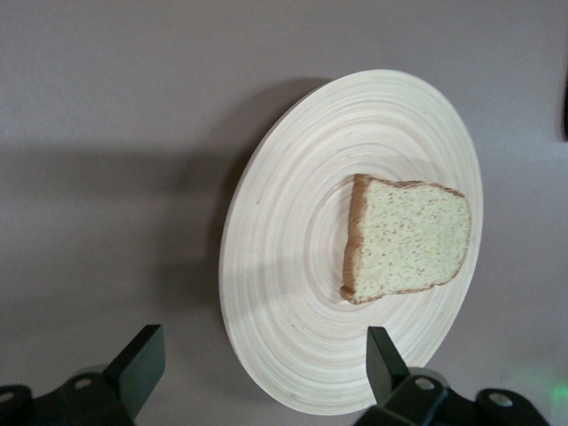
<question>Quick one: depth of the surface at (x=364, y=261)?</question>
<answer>about 31.4 centimetres</answer>
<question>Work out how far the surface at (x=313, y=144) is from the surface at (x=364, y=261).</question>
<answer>about 11.8 centimetres</answer>
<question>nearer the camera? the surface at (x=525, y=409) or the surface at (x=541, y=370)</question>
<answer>the surface at (x=525, y=409)</answer>
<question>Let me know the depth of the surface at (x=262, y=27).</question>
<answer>about 26.0 centimetres</answer>
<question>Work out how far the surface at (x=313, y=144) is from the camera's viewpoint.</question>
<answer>about 26.9 centimetres</answer>
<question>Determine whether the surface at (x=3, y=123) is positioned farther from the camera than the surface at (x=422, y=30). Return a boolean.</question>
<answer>false</answer>
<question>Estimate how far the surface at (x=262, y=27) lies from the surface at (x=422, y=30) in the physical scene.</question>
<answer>about 19.1 centimetres</answer>
